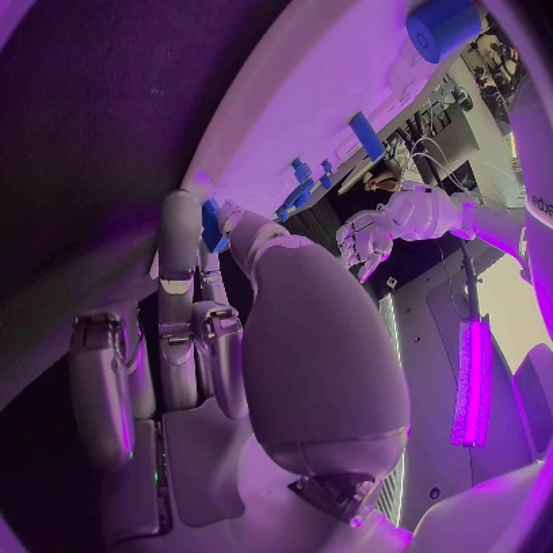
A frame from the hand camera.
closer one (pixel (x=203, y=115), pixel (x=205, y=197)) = pixel (x=203, y=115)
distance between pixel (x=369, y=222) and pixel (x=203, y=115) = 40 cm
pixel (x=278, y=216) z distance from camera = 33 cm
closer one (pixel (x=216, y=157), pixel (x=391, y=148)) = pixel (x=216, y=157)
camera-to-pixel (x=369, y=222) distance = 38 cm
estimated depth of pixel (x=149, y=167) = 7 cm
